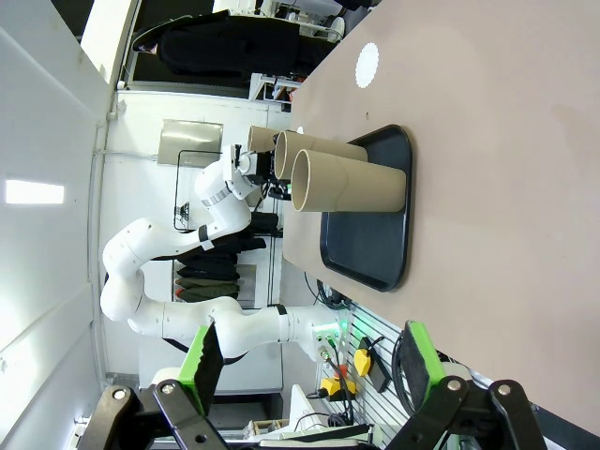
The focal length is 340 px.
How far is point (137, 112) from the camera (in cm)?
388.3
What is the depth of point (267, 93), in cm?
382.2
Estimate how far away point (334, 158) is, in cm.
44.4
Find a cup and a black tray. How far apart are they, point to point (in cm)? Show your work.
Cup: pixel (330, 183), depth ~ 43.2 cm
Black tray: pixel (363, 244), depth ~ 61.4 cm
Gap in the image plane ~ 11.2 cm
Depth gap = 61.4 - 43.2 = 18.2 cm
Distance = sqrt(gap in the image plane**2 + depth gap**2) = sqrt(11.2**2 + 18.2**2) = 21.4 cm
